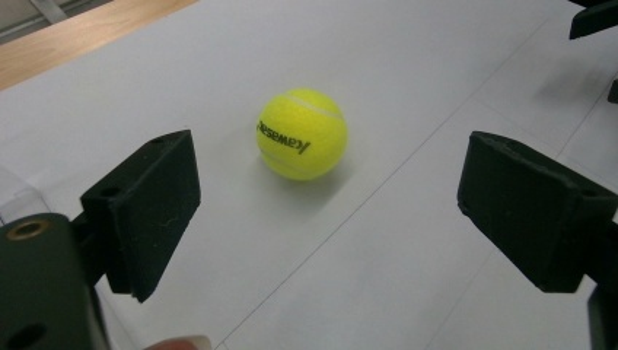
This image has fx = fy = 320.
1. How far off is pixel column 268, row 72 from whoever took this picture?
31.1 cm or so.
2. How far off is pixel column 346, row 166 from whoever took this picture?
26.1 cm or so.
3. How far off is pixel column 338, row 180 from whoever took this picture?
25.4 cm or so.
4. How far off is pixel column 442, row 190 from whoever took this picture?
25.6 cm or so.
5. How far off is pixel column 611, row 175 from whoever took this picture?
27.5 cm or so.
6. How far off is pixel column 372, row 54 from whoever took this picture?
33.4 cm or so.
